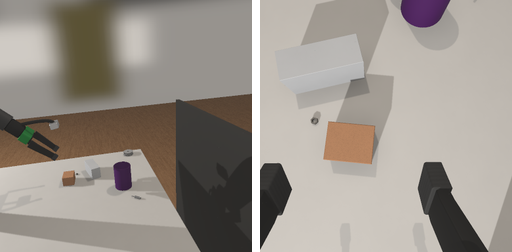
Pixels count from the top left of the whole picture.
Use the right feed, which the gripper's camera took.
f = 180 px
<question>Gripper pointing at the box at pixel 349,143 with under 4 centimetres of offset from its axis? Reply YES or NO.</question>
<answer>NO</answer>
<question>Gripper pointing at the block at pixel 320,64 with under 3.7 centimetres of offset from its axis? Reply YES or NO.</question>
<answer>NO</answer>
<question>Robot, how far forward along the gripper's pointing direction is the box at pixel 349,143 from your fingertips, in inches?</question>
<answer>Roughly 4.0 inches ahead of the tips.</answer>
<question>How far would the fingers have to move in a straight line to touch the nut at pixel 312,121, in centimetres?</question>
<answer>It's 18.1 centimetres.</answer>
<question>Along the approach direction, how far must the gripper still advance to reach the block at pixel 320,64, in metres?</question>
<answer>0.165 metres forward.</answer>
